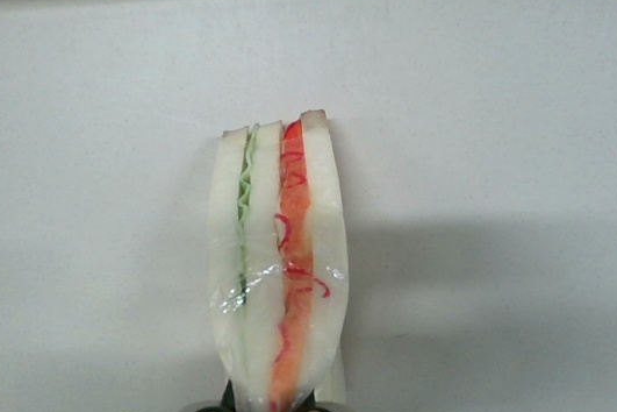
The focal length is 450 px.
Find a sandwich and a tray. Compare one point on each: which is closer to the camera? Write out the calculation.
Sandwich: pixel (278, 290), depth ≈ 14.1 cm
Tray: pixel (516, 127), depth ≈ 20.8 cm
Comparison: 14.1 < 20.8
Closer to the camera: sandwich
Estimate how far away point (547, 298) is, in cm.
22.3
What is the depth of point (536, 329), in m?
0.23
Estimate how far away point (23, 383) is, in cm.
23.2
